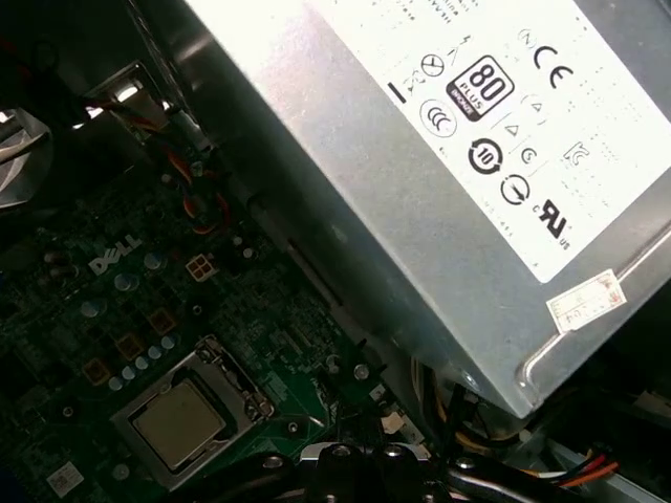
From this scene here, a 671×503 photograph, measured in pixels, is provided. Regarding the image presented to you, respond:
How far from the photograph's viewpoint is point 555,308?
7.6cm

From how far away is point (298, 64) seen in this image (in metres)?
0.074

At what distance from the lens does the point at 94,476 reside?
194mm

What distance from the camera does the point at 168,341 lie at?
19.5 centimetres

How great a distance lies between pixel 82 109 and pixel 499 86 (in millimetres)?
111

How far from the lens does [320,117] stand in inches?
2.89

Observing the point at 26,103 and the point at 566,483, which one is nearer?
the point at 26,103

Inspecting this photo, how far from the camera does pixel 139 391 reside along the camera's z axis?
0.197 metres

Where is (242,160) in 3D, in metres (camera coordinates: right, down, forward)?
(-0.037, -0.038, 0.165)

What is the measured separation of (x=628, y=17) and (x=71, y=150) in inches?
6.12

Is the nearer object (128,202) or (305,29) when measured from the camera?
(305,29)

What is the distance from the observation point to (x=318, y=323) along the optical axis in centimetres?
21.3

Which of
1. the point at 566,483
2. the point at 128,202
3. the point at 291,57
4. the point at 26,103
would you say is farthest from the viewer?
the point at 128,202

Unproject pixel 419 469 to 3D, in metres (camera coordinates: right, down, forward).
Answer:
(0.020, 0.052, 0.100)

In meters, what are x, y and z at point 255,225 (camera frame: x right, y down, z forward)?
(-0.041, -0.016, 0.213)

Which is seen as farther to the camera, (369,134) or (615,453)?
(615,453)

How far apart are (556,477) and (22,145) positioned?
23.6 centimetres

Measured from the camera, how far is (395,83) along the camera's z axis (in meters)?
0.075

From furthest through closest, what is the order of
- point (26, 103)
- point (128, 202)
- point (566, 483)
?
point (128, 202) → point (566, 483) → point (26, 103)

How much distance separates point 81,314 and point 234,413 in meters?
0.088

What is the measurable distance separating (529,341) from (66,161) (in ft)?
0.491

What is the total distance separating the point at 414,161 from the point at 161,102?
17.5cm

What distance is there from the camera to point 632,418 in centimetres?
20.1
